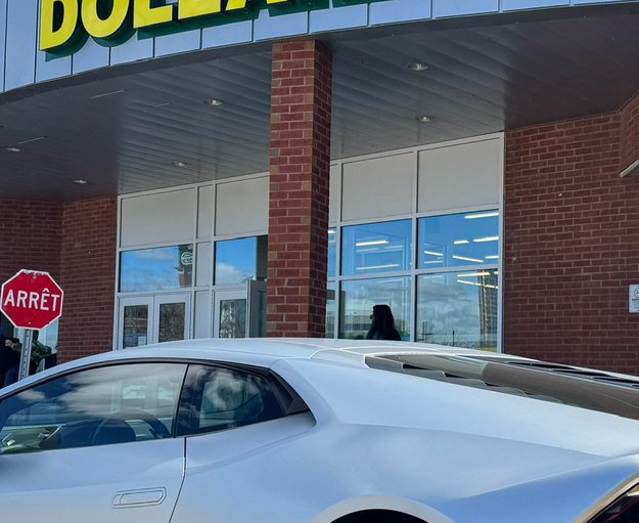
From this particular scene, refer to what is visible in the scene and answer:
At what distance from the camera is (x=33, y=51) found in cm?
1162

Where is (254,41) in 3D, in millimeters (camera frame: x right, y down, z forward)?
(-599, -2051, 9826)

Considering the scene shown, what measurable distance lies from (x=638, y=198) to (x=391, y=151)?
3848 millimetres

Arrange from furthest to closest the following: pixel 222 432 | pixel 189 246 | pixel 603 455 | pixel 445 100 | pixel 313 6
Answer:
pixel 189 246 → pixel 445 100 → pixel 313 6 → pixel 222 432 → pixel 603 455

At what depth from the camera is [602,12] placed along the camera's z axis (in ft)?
28.5

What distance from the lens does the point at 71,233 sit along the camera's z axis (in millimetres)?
19298

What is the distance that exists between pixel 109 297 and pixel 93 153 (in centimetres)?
392

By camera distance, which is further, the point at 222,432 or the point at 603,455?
the point at 222,432

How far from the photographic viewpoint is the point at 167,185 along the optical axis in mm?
17454

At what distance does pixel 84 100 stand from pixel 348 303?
4465mm

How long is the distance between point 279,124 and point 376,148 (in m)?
4.38

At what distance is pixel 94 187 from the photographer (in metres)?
17.8

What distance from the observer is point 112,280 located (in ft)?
60.2

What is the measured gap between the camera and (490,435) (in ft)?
8.53

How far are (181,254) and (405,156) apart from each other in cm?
497

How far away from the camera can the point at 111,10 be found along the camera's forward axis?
10771 millimetres

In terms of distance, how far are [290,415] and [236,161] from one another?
12359 mm

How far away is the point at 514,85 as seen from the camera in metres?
10.9

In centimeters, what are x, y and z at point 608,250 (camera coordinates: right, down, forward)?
(336, -14, 1158)

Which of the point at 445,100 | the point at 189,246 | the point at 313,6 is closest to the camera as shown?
the point at 313,6

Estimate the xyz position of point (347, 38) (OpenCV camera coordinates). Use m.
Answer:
(0.27, -2.07, 9.68)

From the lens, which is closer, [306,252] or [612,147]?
[306,252]

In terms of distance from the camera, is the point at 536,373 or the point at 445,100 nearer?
the point at 536,373
